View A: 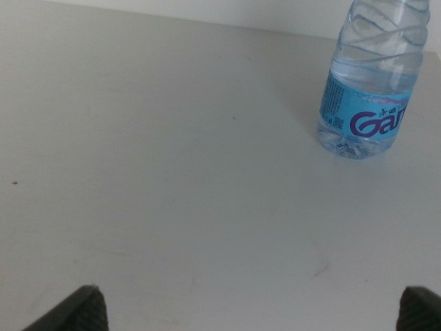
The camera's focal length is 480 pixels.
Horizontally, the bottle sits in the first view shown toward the right.
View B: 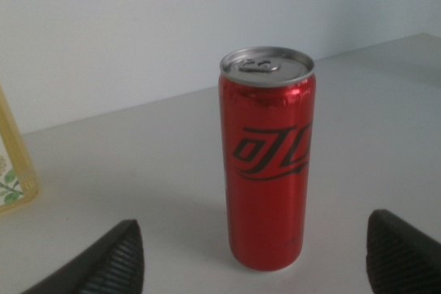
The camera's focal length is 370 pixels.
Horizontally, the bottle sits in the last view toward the left.
